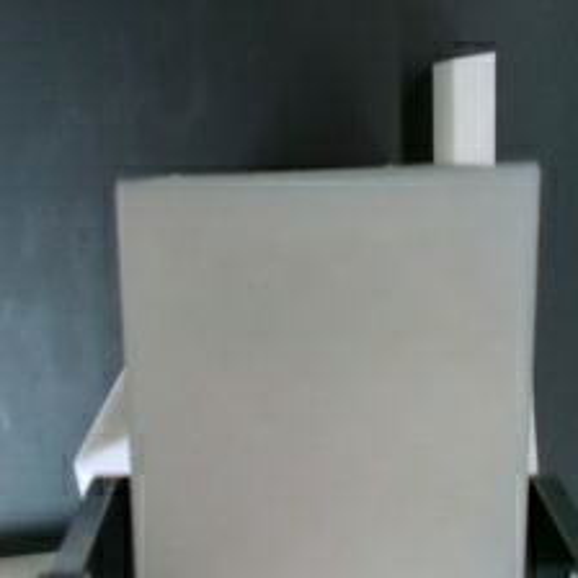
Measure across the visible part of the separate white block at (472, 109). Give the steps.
Real size ~ 3.0 cm
Edge pixels: (434, 109), (494, 109)
Apparent size = 494 - 434 = 60 px
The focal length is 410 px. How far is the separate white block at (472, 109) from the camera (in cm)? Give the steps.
Distance from the camera = focal length * real size / apparent size = 410 * 3.0 / 60 = 20.5 cm
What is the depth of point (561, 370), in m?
0.252
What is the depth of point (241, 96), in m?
0.228
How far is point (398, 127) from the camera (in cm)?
23.1
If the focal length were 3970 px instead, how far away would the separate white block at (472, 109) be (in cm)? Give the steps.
Distance from the camera = focal length * real size / apparent size = 3970 * 3.0 / 60 = 198.5 cm
